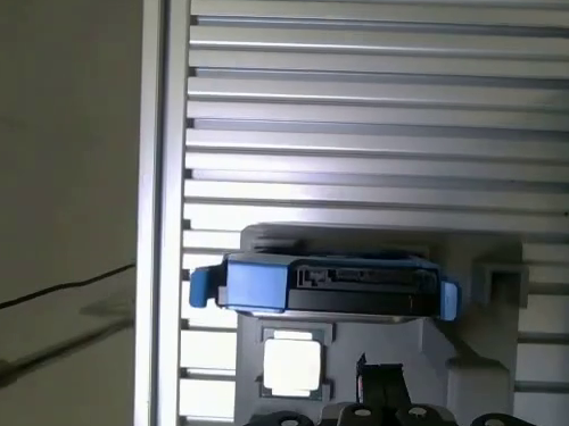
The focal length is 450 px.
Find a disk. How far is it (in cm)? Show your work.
Pixel: (323, 286)
Endpoints: (191, 281), (442, 288)
Span in pixels = √((442 − 191)² + (288 − 281)²) = 251 px
True span ≈ 10.9 cm
Depth = focal length × true span / span in pixels = 450 × 10.9 / 251 = 19.5 cm
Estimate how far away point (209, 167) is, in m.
0.350
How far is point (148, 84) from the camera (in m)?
0.347
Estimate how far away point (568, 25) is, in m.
0.339
